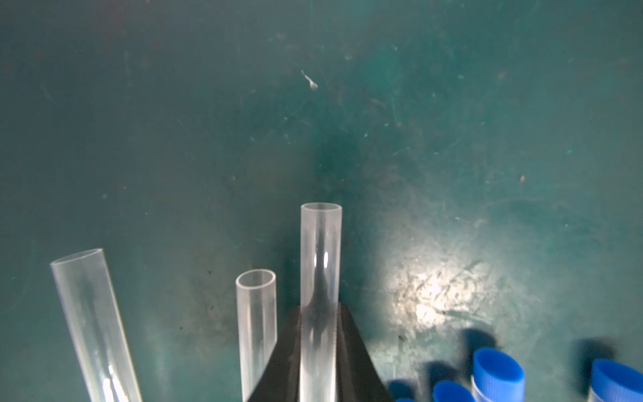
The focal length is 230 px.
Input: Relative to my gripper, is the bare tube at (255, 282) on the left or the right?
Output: Easy: left.
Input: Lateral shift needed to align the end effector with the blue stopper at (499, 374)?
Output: Approximately 2.6 in to the right.
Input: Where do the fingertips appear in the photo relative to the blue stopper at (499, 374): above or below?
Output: In the photo, the fingertips are above the blue stopper at (499, 374).
